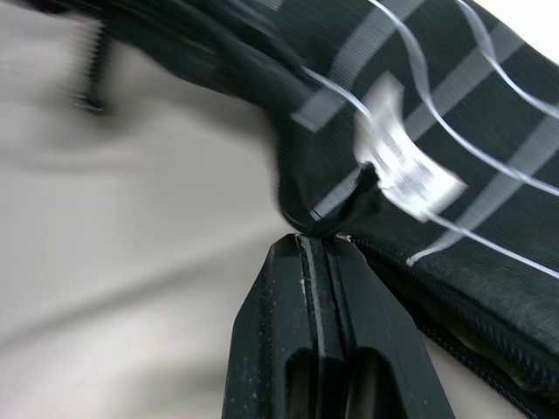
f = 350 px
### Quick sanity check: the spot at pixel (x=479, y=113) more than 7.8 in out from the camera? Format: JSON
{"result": false}

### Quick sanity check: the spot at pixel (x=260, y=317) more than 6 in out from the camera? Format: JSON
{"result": false}

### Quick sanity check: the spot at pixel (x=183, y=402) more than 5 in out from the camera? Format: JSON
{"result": false}

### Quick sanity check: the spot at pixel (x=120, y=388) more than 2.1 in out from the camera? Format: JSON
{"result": true}

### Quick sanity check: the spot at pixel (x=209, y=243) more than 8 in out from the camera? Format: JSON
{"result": false}

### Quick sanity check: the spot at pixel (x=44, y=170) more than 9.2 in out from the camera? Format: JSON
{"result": false}

